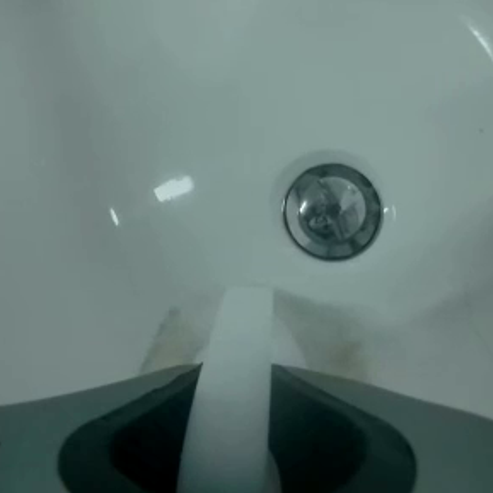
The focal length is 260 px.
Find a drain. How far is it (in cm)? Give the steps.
Location: (333, 212)
Opposite edges: (298, 177), (366, 246)
Size in pixels = √((366 − 298)² + (246 − 177)²) = 97 px
Physical size ≈ 6.8 cm
Depth = focal length × physical size / size in pixels = 260 × 6.8 / 97 = 18.2 cm
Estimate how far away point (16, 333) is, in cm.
19.8
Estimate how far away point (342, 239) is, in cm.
17.2
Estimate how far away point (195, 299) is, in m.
0.186
